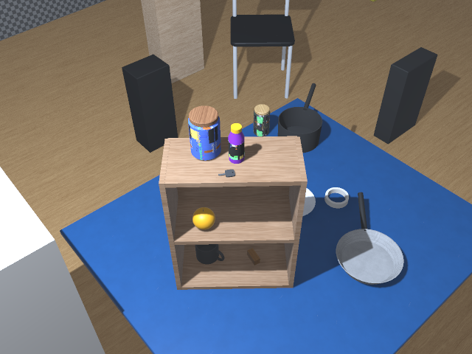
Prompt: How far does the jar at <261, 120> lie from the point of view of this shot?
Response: About 2.21 m

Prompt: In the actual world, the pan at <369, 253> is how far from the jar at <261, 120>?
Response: About 0.78 m

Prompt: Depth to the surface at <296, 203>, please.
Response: About 1.45 m

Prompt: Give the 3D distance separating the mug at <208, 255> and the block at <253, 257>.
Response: About 0.16 m

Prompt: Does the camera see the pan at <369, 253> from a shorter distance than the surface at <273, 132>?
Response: Yes

